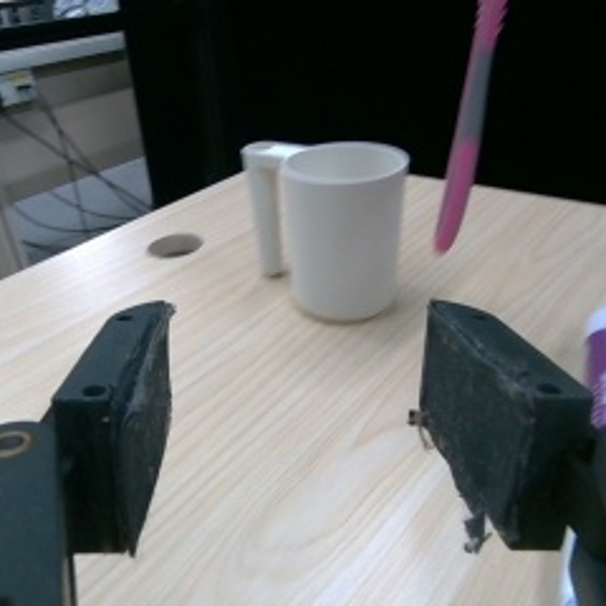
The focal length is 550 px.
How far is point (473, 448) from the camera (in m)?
0.085
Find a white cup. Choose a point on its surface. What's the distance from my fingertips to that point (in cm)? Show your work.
Where the fingertips would meet: at (301, 339), depth: about 11.4 cm
White cup: at (324, 241), depth: about 32.5 cm
Forward = object depth - fingertip depth = 32.5 - 11.4 = 21.1 cm
Right of the fingertips: about 3.2 cm
Down from the fingertips: about -4.4 cm
Distance = sqrt(forward^2 + right^2 + down^2) = sqrt(21.1^2 + 3.2^2 + (-4.4)^2) = 21.8 cm
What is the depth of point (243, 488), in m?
0.251
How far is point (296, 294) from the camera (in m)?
0.371
